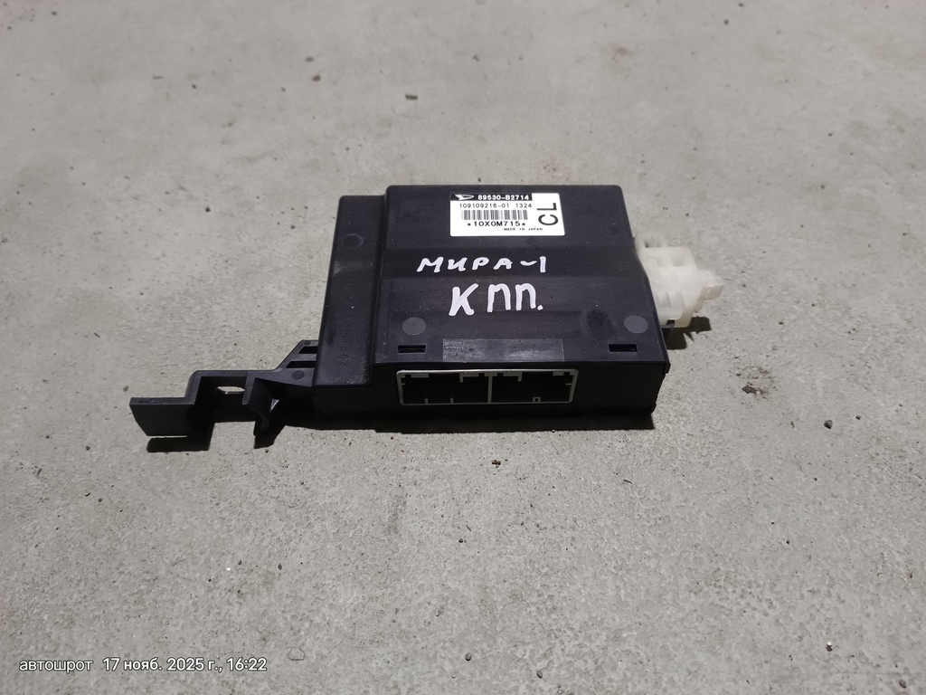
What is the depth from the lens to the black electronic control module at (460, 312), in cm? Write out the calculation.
Edge pixels: (129, 403), (668, 371)
Real span parallel to the image plane ~ 24.2 cm
Span in the image = sqrt((668 - 129)**2 + (403 - 371)**2) = 540 px
Focal length ~ 670 px
Depth = focal length * real span / span in the image = 670 * 24.2 / 540 = 30.0 cm
